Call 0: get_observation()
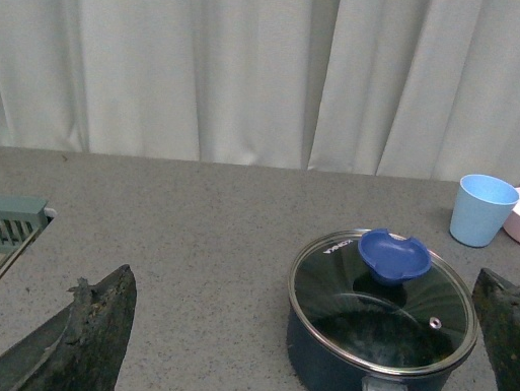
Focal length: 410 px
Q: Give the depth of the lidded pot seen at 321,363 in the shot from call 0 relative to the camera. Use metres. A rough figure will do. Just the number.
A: 0.33
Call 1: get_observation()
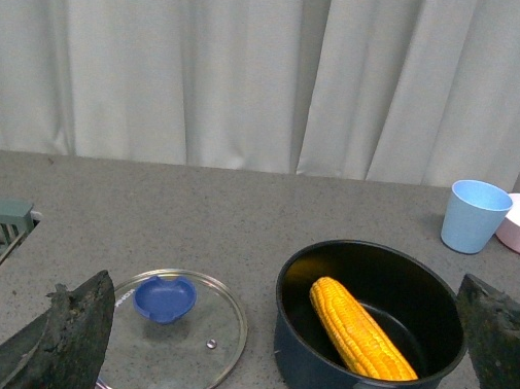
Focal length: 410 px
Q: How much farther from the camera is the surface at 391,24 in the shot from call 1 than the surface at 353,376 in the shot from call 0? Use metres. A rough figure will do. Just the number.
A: 0.31
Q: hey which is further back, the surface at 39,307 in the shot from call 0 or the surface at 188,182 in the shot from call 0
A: surface at 188,182 in the shot from call 0
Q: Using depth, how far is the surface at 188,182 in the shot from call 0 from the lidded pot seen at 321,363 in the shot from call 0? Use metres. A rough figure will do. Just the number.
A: 0.42
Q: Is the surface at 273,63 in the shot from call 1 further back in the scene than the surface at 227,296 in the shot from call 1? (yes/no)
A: Yes
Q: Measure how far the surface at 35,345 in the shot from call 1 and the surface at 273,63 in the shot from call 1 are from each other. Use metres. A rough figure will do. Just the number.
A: 0.61
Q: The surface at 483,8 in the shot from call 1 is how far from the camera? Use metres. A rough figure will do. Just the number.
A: 0.61
